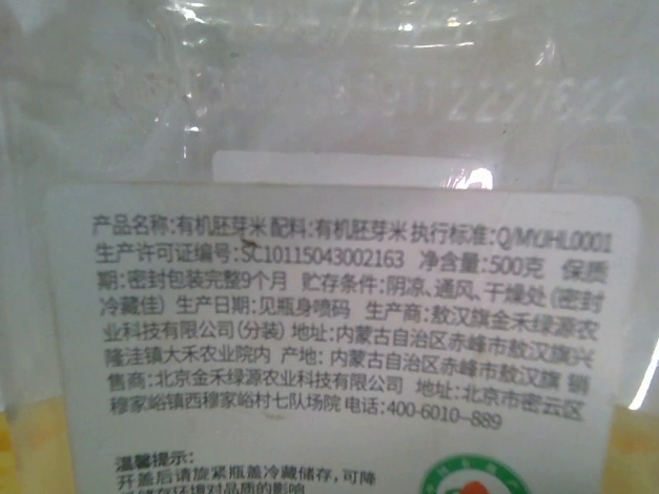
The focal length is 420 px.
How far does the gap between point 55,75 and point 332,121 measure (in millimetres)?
122

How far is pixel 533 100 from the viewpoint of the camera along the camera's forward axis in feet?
0.574

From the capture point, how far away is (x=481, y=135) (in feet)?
0.576

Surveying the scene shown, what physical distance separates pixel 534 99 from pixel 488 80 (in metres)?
0.021

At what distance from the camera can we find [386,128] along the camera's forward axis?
17.6cm

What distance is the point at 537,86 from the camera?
0.175 metres

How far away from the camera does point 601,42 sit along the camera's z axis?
0.174m

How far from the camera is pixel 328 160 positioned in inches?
6.93

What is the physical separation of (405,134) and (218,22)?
0.093 m

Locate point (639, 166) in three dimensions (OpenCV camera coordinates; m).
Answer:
(0.131, -0.034, 0.175)

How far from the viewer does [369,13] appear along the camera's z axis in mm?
175

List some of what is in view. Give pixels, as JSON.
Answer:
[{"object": "clear labelled bottle", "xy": [342, 309]}]

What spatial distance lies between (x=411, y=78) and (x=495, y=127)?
41mm

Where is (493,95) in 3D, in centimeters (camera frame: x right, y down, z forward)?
(6.9, -6.4, 17.5)

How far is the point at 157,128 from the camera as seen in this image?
17.7 centimetres
